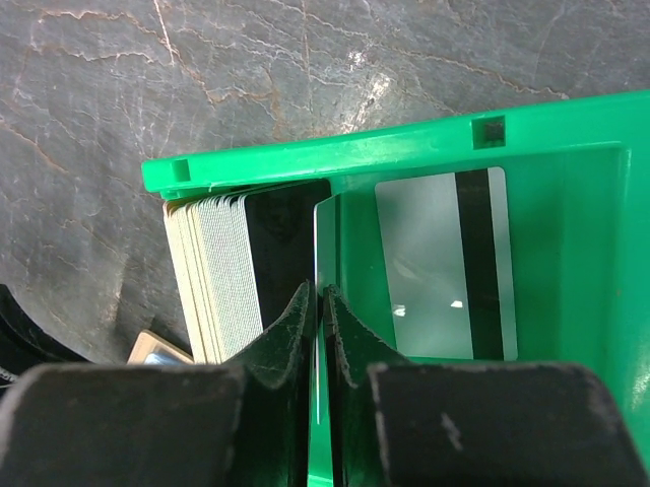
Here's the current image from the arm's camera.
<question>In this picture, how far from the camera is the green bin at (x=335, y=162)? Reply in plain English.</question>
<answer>About 10.6 centimetres.</answer>
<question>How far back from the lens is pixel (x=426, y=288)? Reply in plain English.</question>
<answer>Somewhere near 18.1 centimetres.</answer>
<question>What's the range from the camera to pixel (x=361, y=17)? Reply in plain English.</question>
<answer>16.5 centimetres, roughly.</answer>
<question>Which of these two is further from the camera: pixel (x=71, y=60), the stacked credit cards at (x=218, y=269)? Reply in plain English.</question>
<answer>Pixel (x=71, y=60) lies farther out.</answer>
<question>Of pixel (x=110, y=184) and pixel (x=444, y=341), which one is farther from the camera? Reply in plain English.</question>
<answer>My answer is pixel (x=110, y=184).</answer>
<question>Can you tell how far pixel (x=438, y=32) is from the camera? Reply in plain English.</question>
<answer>It's 15.6 centimetres away.</answer>
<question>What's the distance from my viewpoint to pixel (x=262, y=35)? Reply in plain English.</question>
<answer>18.4 centimetres or so.</answer>
